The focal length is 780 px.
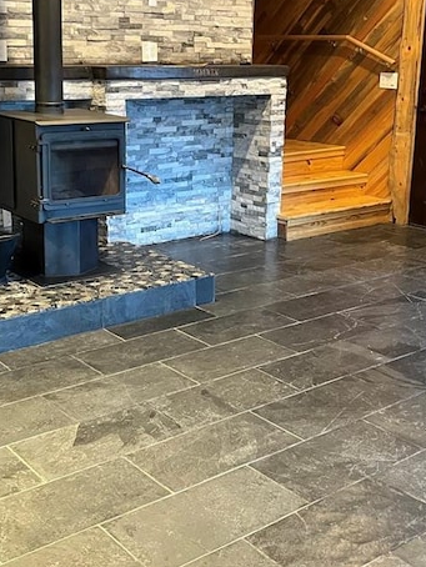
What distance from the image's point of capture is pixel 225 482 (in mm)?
2703

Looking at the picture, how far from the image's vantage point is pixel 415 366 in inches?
146

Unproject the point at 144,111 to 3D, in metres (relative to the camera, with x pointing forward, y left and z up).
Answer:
(5.41, 0.49, 1.22)

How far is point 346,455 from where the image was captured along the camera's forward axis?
2.91 meters

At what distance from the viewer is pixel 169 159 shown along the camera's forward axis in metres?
5.60

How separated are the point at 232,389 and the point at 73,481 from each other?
3.11 feet

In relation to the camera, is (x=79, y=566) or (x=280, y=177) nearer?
(x=79, y=566)

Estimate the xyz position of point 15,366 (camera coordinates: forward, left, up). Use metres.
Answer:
(3.54, 0.90, -0.38)

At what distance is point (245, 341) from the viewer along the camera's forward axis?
392 centimetres

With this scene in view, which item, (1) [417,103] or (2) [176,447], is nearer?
(2) [176,447]

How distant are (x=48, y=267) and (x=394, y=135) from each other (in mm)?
3448

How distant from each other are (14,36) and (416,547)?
3.71 meters

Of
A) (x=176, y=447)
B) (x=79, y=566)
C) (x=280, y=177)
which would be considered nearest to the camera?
(x=79, y=566)

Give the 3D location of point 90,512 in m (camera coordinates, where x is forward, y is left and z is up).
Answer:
(2.50, 0.39, -0.73)

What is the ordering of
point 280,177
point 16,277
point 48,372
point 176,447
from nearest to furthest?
1. point 176,447
2. point 48,372
3. point 16,277
4. point 280,177

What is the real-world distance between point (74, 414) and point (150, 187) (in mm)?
2708

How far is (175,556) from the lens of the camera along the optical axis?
2325 millimetres

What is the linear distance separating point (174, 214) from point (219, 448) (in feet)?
10.0

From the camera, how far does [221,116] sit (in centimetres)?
582

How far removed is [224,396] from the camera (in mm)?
3327

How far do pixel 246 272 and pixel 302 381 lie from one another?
162 centimetres

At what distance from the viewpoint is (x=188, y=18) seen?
5427 millimetres

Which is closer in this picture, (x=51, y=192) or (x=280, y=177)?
(x=51, y=192)
